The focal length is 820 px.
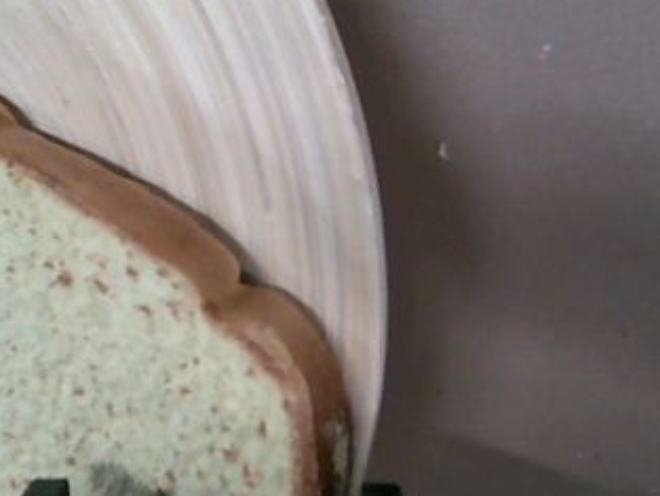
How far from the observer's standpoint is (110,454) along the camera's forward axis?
0.521 feet

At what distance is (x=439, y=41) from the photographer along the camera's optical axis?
16.9 cm

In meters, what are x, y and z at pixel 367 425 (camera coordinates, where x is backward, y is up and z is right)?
(-0.151, -0.032, 0.007)

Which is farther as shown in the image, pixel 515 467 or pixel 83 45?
pixel 515 467

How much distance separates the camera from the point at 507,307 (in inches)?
7.13

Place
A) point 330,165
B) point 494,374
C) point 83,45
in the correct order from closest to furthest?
point 330,165 → point 83,45 → point 494,374

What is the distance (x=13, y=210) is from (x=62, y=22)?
1.60 inches

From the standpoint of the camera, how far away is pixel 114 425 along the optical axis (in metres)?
0.16

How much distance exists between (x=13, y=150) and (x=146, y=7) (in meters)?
0.04

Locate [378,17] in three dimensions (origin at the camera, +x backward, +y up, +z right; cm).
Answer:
(-17.1, 4.8, 1.0)

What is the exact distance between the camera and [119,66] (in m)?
0.16

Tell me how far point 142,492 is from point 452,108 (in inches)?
3.92

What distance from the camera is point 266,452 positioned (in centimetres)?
14.3

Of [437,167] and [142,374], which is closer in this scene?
[142,374]

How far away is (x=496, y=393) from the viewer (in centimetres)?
18.7

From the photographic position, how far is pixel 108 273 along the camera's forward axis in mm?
150

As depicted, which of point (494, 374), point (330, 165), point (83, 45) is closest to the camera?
point (330, 165)

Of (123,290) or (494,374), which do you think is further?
(494,374)

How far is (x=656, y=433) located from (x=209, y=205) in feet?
0.35

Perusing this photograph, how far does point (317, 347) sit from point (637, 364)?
7.4cm

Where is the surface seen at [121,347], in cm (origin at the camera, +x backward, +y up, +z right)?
(-15.3, -1.9, -4.0)

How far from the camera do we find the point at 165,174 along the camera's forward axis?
166mm

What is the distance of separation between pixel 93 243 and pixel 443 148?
0.247ft
